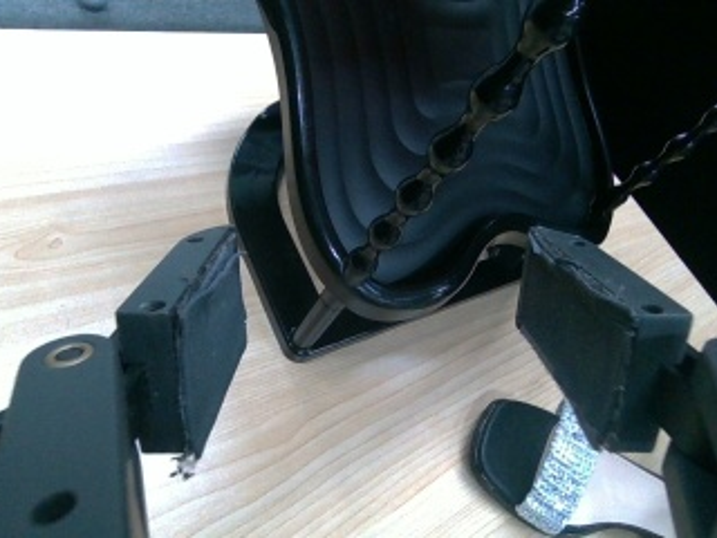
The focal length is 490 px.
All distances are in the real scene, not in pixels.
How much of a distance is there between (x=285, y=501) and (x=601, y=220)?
304 mm

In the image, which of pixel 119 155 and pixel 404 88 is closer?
pixel 404 88

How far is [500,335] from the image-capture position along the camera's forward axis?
1.392 feet

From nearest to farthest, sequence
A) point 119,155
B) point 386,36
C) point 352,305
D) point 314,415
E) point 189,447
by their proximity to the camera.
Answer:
point 189,447 → point 352,305 → point 386,36 → point 314,415 → point 119,155

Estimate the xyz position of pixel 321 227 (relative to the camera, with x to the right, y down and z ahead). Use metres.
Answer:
(-0.019, -0.021, 0.253)

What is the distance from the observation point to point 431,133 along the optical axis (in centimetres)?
30.5

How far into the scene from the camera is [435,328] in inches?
15.77

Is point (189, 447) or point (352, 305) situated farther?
point (352, 305)

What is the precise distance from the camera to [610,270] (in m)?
0.088

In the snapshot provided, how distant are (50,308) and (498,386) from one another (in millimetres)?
328

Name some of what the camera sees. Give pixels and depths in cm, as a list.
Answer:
- black stand (438, 144): 18.2 cm
- glittery silver strap (561, 480): 33.6 cm

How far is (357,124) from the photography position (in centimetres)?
27.7

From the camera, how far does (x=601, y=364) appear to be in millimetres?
81

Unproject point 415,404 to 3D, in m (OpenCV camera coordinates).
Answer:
(0.042, 0.100, 0.359)

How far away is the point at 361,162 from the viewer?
27.7 cm

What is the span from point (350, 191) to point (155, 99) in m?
0.232

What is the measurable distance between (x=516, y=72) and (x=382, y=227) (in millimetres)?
91

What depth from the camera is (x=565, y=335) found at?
0.091 metres
